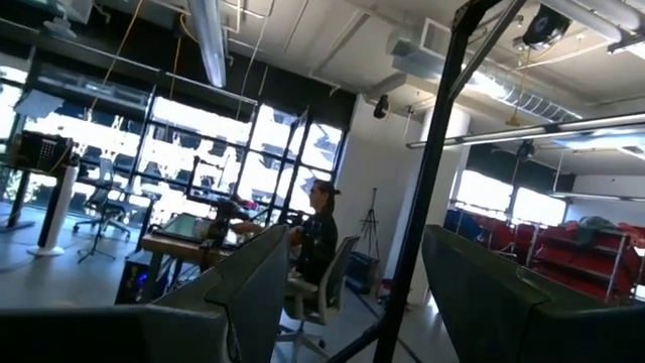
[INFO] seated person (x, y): x=317, y=242
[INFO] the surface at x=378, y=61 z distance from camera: 4.15m
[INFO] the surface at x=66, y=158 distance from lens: 3.42m
